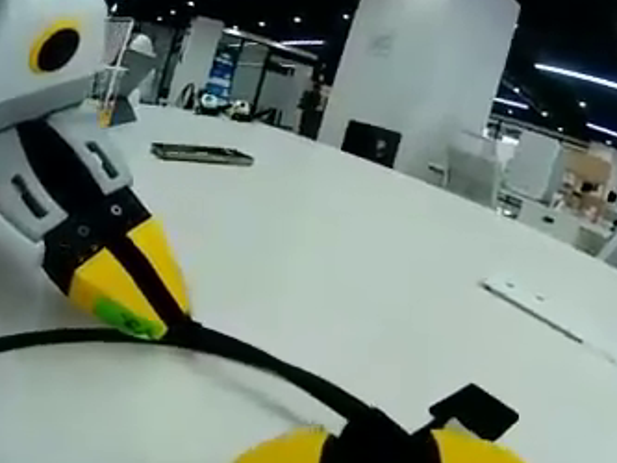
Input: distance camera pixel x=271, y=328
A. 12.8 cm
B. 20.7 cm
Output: B
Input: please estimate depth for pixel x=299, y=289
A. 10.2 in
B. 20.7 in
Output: A
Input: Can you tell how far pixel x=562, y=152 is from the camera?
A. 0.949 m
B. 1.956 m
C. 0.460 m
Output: B
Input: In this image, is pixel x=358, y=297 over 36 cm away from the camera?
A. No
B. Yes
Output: A
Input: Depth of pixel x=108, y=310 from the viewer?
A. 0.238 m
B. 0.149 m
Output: B
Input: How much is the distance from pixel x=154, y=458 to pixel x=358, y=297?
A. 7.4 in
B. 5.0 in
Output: A
